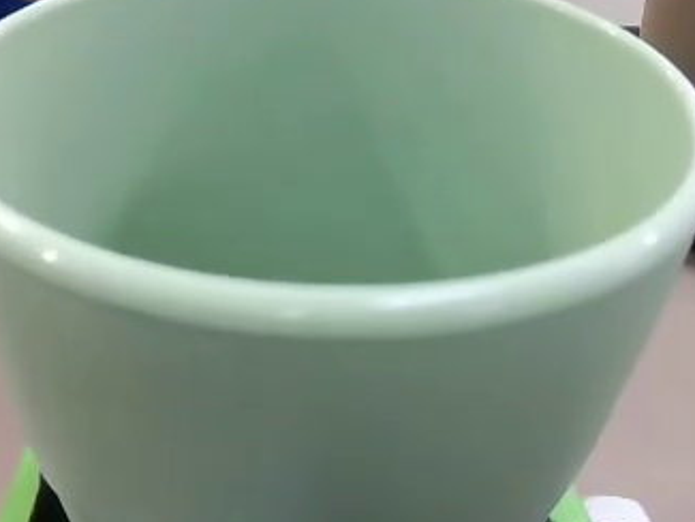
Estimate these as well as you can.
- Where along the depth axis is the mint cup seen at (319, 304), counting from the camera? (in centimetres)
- ~5.3 cm
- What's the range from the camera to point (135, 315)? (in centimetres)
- ~5.3 cm
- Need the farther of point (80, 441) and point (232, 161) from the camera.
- point (232, 161)
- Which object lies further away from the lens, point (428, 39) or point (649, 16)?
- point (649, 16)
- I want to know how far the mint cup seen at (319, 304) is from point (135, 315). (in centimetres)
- ~1.3 cm
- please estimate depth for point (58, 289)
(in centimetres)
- ~5.4 cm
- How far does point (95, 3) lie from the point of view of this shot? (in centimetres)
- ~9.7 cm
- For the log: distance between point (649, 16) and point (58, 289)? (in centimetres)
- ~46.2 cm
